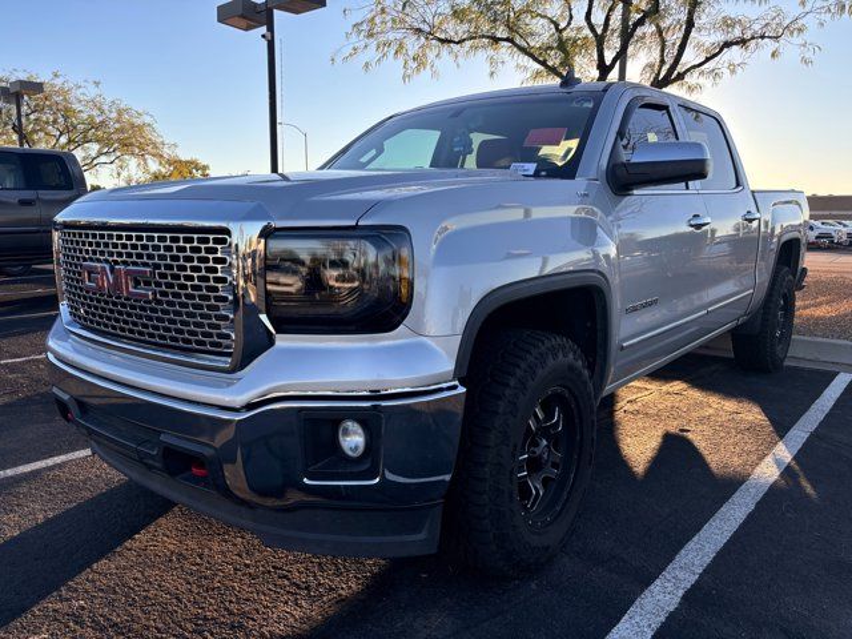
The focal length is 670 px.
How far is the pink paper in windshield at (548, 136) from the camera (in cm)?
318.9
